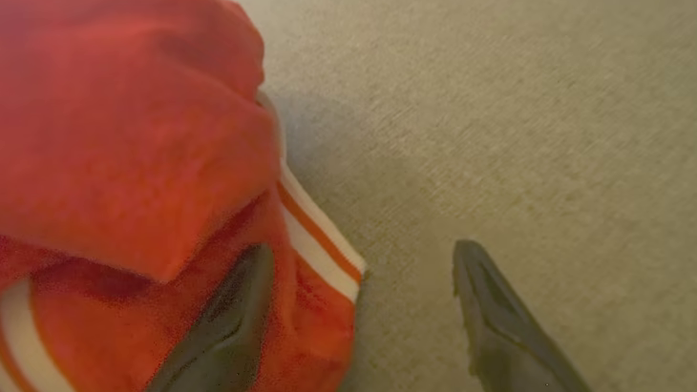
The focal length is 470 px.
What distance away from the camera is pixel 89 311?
83 mm

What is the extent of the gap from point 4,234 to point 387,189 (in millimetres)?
108

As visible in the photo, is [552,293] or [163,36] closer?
[163,36]

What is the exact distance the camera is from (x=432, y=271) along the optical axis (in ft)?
0.439

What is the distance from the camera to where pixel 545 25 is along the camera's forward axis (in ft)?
0.665

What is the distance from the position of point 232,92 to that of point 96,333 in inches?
2.12

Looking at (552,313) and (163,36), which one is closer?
(163,36)

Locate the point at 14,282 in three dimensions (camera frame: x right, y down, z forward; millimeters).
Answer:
(-60, 16, 83)

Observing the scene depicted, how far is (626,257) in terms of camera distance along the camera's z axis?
0.422 ft

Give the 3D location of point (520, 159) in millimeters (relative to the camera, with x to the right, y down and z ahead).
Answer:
(58, -12, 156)

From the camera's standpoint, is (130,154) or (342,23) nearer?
(130,154)

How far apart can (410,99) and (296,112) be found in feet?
0.151

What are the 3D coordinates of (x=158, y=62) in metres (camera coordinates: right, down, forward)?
(-0.036, -0.025, 0.089)

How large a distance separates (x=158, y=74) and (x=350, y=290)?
7.2 cm

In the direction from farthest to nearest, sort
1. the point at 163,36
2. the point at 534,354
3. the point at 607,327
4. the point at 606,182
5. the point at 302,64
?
the point at 302,64 > the point at 606,182 > the point at 607,327 > the point at 163,36 > the point at 534,354

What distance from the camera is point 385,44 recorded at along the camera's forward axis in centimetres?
21.3

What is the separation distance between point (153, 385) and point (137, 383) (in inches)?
0.74

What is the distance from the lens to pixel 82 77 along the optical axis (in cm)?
8.2

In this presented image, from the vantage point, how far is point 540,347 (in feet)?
0.236

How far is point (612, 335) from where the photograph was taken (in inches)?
4.56

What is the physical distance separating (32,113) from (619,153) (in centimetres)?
16.0

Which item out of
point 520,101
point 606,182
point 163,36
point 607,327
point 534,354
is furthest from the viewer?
point 520,101

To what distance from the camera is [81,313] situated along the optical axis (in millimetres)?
83
